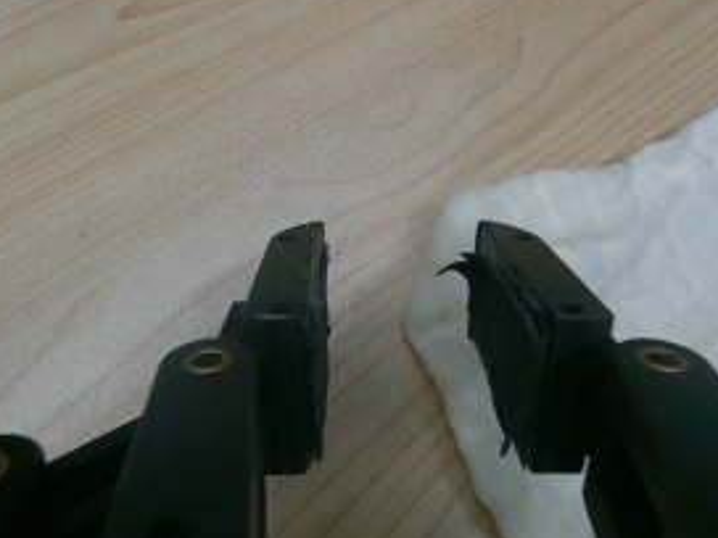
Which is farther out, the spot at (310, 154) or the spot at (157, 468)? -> The spot at (310, 154).
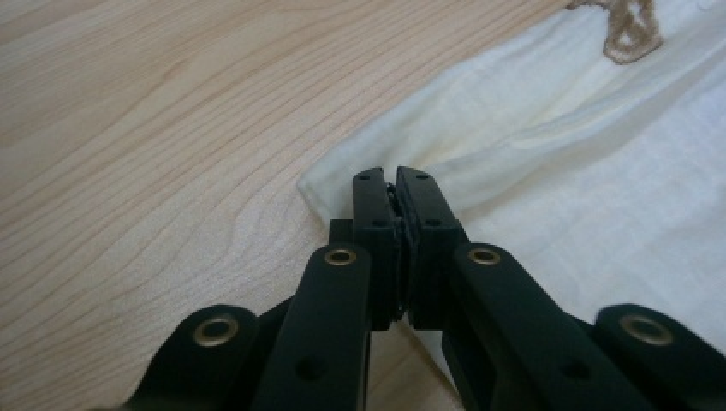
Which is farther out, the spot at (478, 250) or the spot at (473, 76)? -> The spot at (473, 76).
